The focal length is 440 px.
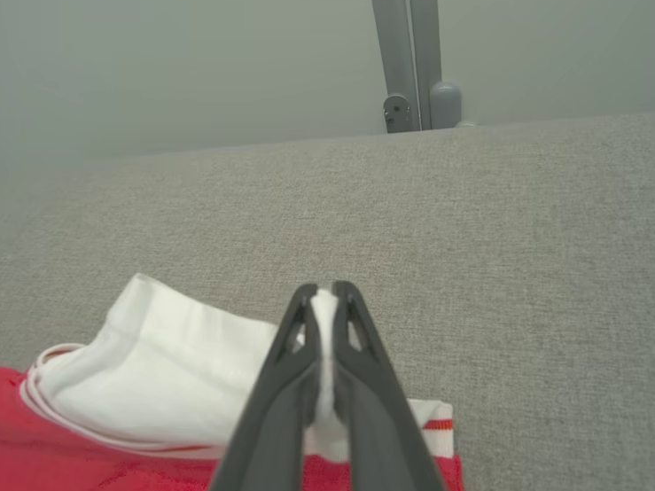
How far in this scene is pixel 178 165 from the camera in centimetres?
35.1

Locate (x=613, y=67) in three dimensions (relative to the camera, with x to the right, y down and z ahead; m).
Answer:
(0.305, -0.190, 0.477)

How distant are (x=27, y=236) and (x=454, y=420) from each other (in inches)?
13.44

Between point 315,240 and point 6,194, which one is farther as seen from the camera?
point 6,194

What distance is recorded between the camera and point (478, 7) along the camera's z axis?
18.75 inches

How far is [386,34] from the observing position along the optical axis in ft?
1.71

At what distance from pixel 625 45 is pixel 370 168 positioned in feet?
1.18

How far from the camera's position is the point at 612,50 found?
1.522 feet

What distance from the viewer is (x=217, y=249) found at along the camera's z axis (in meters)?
0.27

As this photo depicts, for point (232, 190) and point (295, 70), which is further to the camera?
point (295, 70)

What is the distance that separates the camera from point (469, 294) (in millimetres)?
206

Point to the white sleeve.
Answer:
(160, 366)

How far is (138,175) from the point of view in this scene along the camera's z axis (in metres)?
0.36

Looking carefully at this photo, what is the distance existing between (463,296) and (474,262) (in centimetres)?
2.1

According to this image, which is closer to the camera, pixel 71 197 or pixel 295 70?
pixel 71 197

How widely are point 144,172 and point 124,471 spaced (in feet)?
0.81

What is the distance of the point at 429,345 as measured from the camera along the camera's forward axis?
19.4 cm

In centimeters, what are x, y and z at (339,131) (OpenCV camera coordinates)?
(1.6, -16.3, 63.5)
